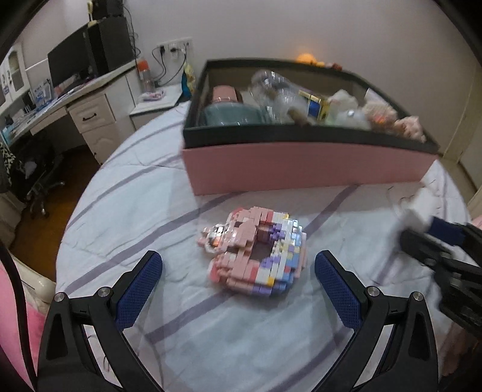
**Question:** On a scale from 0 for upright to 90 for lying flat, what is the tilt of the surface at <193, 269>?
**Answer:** ~90 deg

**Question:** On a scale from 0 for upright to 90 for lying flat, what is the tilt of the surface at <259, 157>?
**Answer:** ~1 deg

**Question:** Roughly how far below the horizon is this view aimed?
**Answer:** ~52 deg

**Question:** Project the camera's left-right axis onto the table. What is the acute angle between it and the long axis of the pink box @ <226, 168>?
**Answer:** ~6 deg

